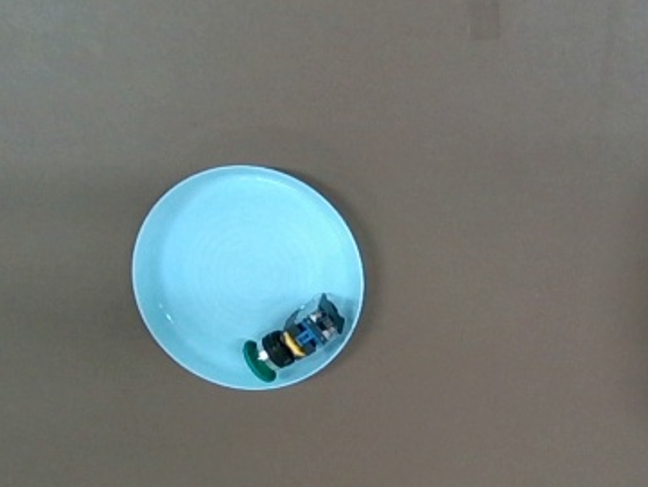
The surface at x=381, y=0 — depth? 52 cm, roughly.
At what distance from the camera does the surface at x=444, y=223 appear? I'd estimate 55 cm.
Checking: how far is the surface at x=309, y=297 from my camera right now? 58 cm from the camera.
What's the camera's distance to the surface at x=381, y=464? 60 cm or so.
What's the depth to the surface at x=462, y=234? It's roughly 55 cm from the lens.
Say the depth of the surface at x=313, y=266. 57 cm, roughly.
